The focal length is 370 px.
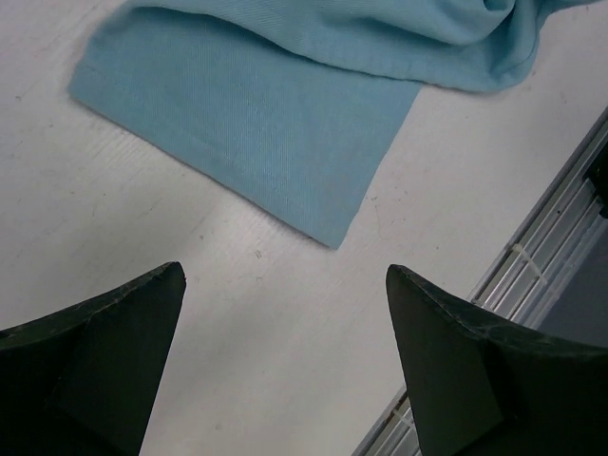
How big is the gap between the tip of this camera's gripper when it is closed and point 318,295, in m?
0.170

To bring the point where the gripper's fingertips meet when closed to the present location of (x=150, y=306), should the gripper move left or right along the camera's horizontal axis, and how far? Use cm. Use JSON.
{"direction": "left", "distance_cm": 4.2}

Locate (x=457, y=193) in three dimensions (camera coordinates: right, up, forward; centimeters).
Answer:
(15.4, 3.7, 35.5)

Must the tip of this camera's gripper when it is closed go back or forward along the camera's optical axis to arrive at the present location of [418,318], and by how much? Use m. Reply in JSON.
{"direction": "back", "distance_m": 0.039}

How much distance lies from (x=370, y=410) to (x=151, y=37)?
1.173 ft

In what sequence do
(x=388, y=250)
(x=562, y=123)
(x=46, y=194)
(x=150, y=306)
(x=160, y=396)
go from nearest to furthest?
(x=150, y=306)
(x=46, y=194)
(x=160, y=396)
(x=388, y=250)
(x=562, y=123)

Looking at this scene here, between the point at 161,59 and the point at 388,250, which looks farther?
the point at 388,250

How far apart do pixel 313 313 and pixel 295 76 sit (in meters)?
0.189

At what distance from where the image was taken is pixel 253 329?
11.65 inches

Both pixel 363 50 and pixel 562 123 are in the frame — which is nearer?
pixel 363 50

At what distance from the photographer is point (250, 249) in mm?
286

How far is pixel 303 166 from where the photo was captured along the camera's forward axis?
0.961 ft

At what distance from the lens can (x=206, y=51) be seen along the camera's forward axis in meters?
0.255

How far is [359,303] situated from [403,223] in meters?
0.082

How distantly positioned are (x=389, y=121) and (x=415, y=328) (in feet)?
0.795

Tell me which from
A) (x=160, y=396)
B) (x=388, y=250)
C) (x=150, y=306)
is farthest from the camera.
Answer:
(x=388, y=250)

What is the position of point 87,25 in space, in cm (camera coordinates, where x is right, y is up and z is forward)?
(-13.0, 12.8, 22.9)

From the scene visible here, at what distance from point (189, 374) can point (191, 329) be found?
0.036m

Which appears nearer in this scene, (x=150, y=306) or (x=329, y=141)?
(x=150, y=306)

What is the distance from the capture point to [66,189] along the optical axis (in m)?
0.236

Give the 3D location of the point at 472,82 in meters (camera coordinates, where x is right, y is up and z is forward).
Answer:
(0.162, 0.138, 0.341)

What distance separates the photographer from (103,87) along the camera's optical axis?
0.235m

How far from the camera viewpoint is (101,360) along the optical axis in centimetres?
9.1

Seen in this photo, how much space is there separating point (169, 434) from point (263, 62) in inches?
11.33

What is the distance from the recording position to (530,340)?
0.240ft

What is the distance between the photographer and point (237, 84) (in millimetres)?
266

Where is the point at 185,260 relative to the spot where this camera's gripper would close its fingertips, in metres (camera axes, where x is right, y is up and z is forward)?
(-0.075, -0.004, 0.120)
